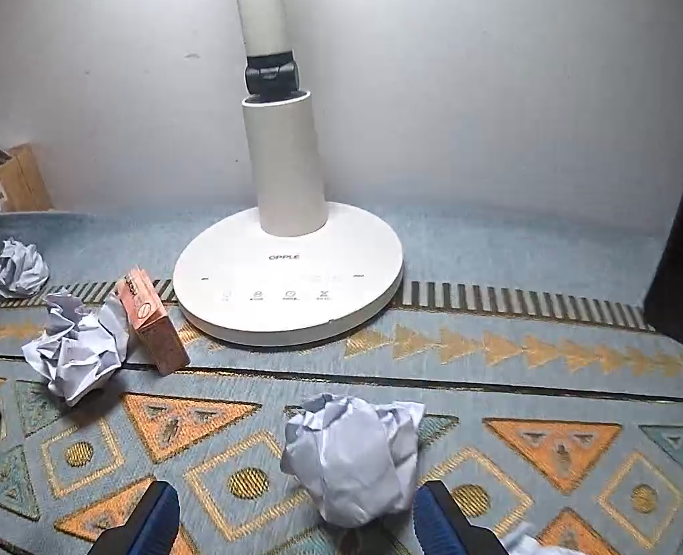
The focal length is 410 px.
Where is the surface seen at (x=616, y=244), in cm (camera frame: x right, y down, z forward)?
(24.8, -4.6, 31.7)

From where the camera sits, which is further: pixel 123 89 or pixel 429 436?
pixel 123 89

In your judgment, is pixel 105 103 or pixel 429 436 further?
pixel 105 103

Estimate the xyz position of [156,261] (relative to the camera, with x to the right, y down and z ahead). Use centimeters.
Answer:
(-14.6, -1.8, 31.0)

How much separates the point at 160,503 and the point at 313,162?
0.231 meters

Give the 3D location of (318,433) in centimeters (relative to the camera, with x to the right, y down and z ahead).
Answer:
(-0.7, 5.1, 12.8)

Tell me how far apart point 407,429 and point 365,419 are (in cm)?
2.8

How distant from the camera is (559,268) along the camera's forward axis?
286 millimetres

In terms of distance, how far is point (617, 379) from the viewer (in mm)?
202

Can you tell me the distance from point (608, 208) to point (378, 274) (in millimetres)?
236

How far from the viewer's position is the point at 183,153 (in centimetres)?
33.9

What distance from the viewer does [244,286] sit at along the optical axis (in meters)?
0.249

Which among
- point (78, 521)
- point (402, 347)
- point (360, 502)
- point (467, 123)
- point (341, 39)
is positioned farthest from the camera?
point (467, 123)

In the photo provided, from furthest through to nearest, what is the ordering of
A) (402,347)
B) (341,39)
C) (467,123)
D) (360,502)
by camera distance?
(467,123) > (341,39) > (402,347) > (360,502)

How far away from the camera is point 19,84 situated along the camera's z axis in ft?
0.950

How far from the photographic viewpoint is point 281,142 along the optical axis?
25.2 cm

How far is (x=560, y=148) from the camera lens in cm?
29.6

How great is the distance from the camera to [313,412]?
0.473ft

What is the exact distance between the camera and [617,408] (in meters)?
0.186

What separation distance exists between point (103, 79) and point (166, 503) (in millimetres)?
359

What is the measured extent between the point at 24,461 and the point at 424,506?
8.51 inches

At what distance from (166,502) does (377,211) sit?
29.0cm

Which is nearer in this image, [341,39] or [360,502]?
[360,502]
